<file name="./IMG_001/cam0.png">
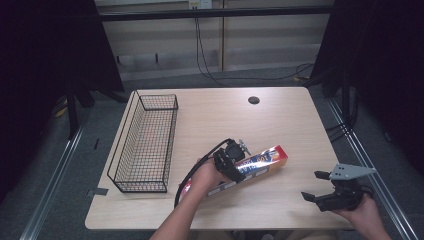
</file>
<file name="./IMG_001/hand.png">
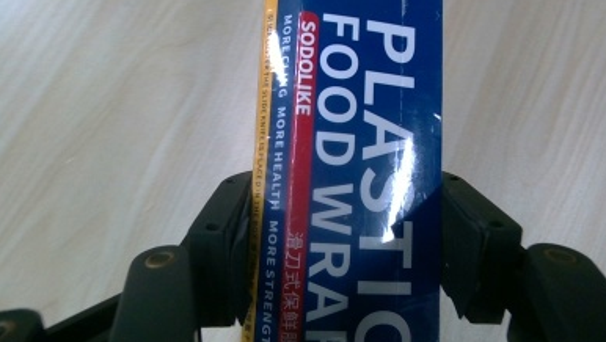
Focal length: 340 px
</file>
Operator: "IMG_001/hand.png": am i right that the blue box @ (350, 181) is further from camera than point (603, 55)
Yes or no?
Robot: no
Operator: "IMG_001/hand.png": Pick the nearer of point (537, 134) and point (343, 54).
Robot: point (343, 54)
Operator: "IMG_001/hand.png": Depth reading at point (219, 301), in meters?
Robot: 0.071
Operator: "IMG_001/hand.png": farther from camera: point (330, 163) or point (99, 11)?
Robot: point (99, 11)
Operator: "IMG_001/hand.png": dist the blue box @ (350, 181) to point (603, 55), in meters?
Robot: 0.170
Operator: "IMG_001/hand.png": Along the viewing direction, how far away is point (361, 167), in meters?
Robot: 0.083
